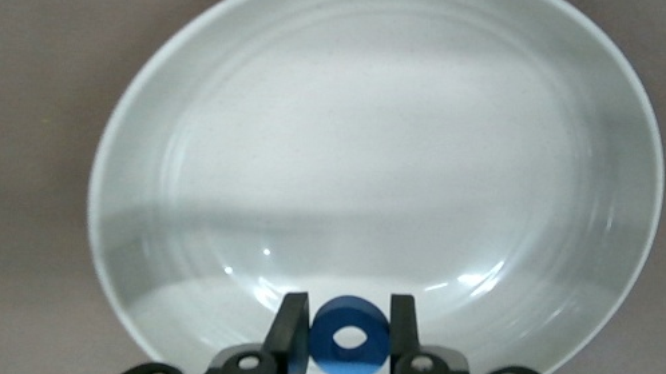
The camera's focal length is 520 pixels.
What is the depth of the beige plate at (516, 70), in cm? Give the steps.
Actual span ≈ 18.6 cm
Edge pixels: (94, 165), (664, 167)
Span in the image = √((664 - 94)² + (167 - 165)²) = 570 px
Depth = focal length · actual span / span in the image = 520 · 18.6 / 570 = 17.0 cm
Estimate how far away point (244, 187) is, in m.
0.19
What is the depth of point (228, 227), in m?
0.20
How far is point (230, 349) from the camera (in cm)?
12.5
